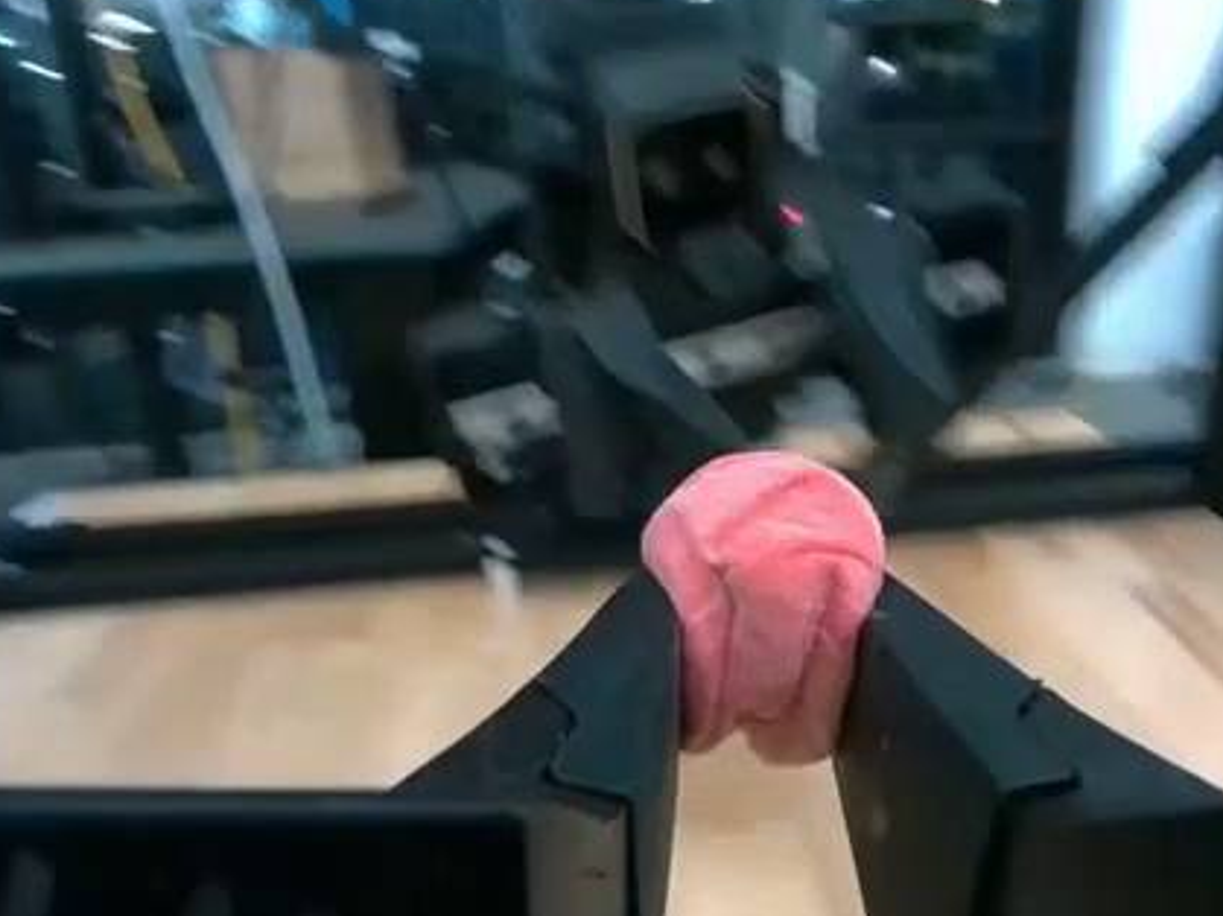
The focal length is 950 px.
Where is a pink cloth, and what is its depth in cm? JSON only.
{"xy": [763, 605], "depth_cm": 8.8}
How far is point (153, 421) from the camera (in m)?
2.16
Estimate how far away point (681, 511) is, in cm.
9.4
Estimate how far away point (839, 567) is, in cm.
9.0
